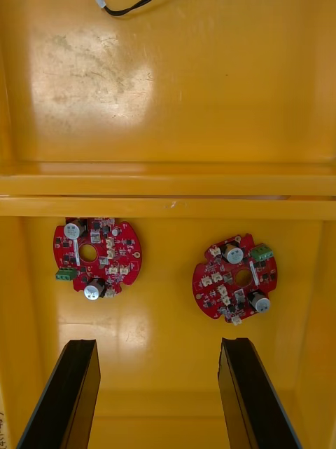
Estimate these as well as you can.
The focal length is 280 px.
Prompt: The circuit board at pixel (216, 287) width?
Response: To grasp the circuit board at pixel (216, 287), the gripper must open about 9.0 centimetres.

